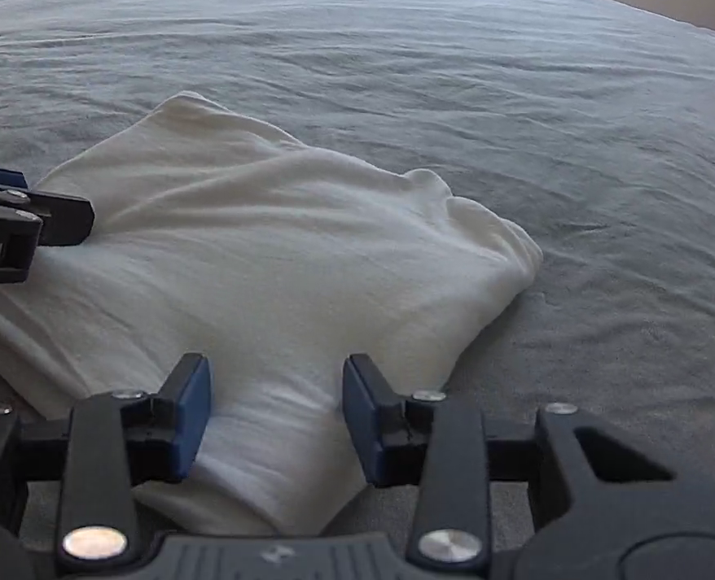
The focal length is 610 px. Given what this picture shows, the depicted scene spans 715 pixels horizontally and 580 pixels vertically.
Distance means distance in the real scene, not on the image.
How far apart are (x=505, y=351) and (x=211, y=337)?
0.347 ft

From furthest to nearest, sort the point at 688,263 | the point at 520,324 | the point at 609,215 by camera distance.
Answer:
the point at 609,215 → the point at 688,263 → the point at 520,324

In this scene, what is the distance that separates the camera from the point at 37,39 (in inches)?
19.07

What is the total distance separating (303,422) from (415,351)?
3.7cm

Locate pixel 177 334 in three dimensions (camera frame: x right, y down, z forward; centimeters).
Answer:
(-4.7, 1.2, 15.5)

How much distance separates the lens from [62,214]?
0.193 m

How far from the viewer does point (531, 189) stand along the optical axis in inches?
12.53

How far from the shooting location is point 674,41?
915 millimetres

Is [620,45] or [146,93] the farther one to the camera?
[620,45]

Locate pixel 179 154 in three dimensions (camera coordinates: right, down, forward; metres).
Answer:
(-0.077, -0.059, 0.253)

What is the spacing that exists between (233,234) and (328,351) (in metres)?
0.076

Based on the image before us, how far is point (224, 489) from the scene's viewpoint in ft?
0.399

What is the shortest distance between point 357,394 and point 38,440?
0.194ft

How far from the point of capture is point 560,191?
0.325 m

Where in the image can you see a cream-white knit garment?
(252,237)

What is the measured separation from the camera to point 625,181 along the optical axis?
1.153ft

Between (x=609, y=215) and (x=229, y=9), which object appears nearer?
(x=609, y=215)

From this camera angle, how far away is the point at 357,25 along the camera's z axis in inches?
24.04
